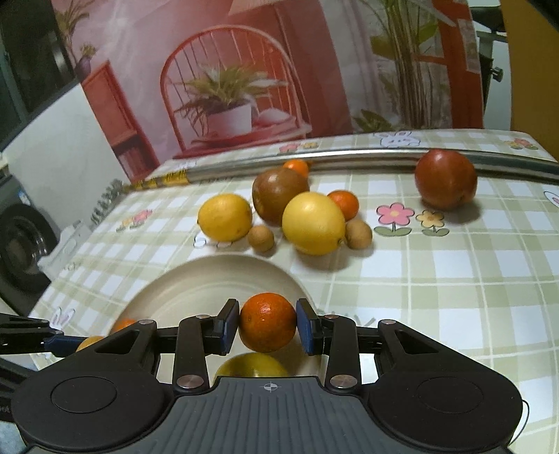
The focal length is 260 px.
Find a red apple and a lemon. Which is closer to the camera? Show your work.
Red apple: pixel (445, 175), depth: about 20.5 cm
Lemon: pixel (226, 215), depth: about 27.5 cm
Compare the depths: 20.5 < 27.5
Answer: red apple
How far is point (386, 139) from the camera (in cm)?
39.7
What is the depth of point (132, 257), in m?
0.351
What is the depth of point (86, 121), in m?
1.017
